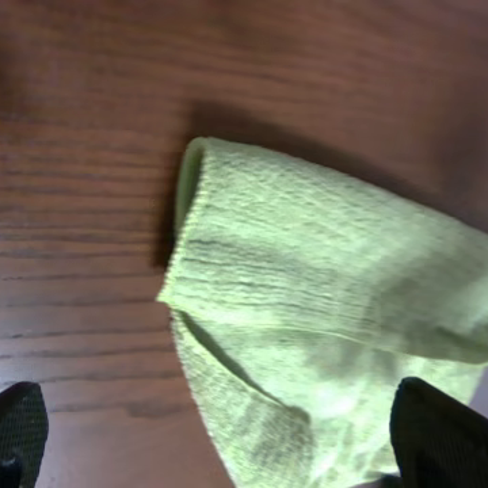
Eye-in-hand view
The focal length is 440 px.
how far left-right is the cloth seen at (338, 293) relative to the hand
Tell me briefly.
Laterally, the cloth seen at (338, 293) lies away from the gripper tips by 7.0 centimetres right.
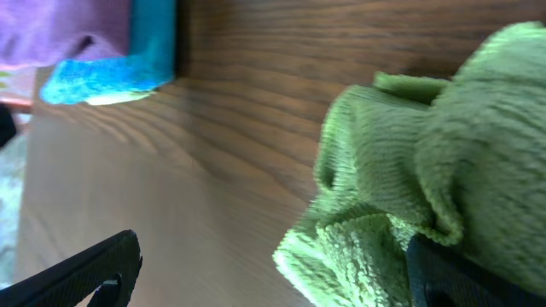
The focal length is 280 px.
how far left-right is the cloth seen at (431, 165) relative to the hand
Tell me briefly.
Laterally, the cloth seen at (431, 165) lies away from the gripper tips by 5.0 centimetres right.
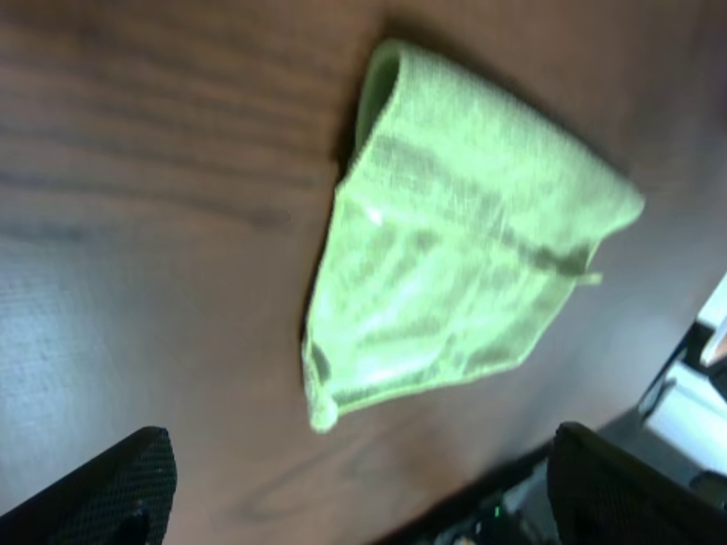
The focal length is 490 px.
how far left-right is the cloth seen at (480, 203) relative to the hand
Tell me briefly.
Laterally, the cloth seen at (480, 203) lies away from the gripper tips by 8.2 centimetres right.
